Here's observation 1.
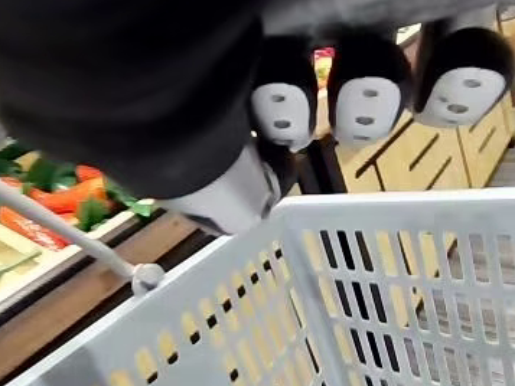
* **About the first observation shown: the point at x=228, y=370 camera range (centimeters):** 29.5
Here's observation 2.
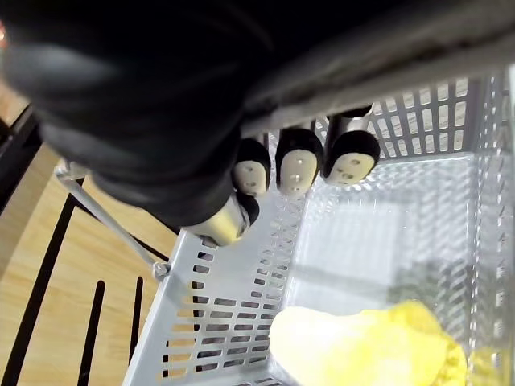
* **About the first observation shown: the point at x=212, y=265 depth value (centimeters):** 28.3
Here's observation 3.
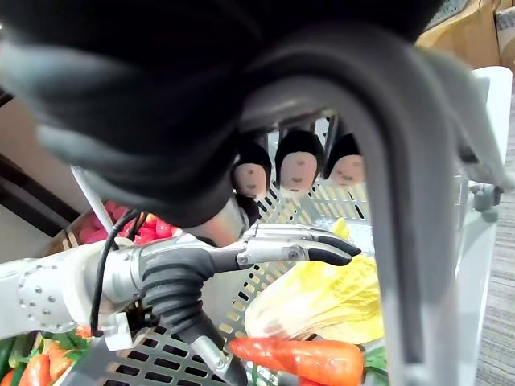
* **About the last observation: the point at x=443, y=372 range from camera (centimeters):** 6.2
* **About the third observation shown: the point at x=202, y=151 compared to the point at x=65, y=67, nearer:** point at x=65, y=67
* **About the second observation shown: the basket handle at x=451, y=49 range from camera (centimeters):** 4.4
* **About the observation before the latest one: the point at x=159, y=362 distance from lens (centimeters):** 20.3
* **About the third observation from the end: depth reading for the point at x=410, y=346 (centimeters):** 33.2
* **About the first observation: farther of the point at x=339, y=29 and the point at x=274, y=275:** point at x=274, y=275
